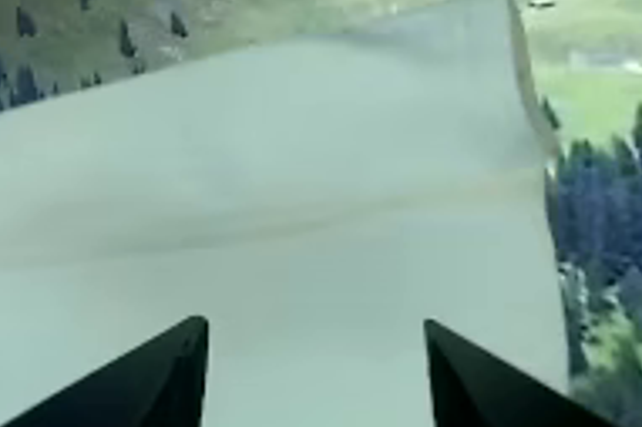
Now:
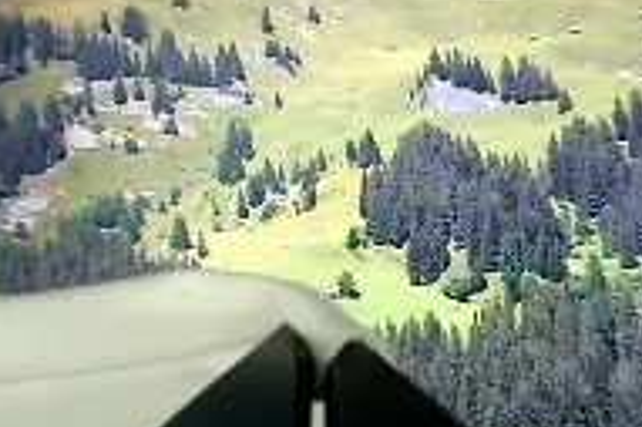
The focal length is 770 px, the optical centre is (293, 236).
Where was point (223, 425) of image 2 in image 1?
on the gripper
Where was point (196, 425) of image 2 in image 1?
on the gripper
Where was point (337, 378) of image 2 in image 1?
on the gripper
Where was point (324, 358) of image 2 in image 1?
on the gripper
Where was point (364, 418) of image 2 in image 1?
on the gripper
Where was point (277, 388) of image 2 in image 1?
on the gripper
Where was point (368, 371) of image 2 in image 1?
on the gripper
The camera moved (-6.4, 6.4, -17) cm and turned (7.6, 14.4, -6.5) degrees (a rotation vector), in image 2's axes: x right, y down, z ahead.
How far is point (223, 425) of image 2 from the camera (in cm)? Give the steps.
Same point in image 1: it moves with the camera, so can't triangulate
Depth by eye: about 11.1 cm
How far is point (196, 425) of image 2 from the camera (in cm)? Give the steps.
Same point in image 1: it moves with the camera, so can't triangulate
Depth by eye: about 11.1 cm
